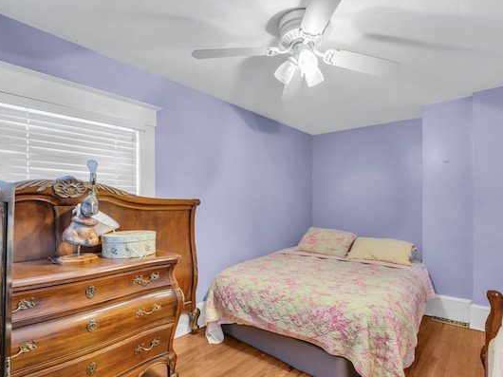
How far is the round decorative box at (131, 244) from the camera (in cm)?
166.7
